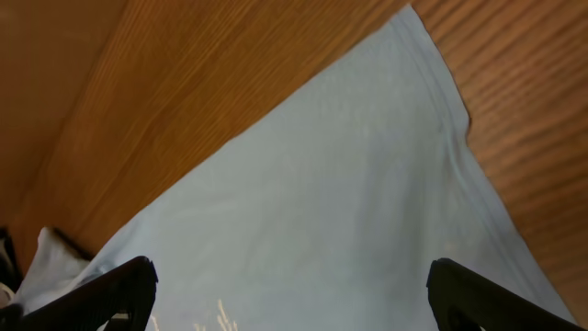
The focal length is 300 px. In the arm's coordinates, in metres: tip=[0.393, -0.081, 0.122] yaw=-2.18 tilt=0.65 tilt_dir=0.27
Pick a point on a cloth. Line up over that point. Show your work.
Cloth: pixel (292, 238)
Where the gripper would land: (388, 210)
Offset right in the image ≈ -0.079 m
Offset up in the image ≈ -0.032 m
Image right, in the arm's axes = (cos(yaw), sin(yaw)) = (cos(-2.18), sin(-2.18)) = (-0.572, -0.820)
Image up, in the arm's axes = (-sin(yaw), cos(yaw)) = (0.820, -0.572)
Move = offset right × image right + offset up × image up = -0.079 × (-0.572, -0.820) + (-0.032) × (0.820, -0.572) = (0.019, 0.083) m
Goal = tip + move = (0.393, -0.081) + (0.019, 0.083) = (0.412, 0.002) m
Length of the move = √(0.019² + 0.083²) = 0.085 m
Lined up to begin with (within 0.02 m)? 0.085 ≥ 0.02, so no
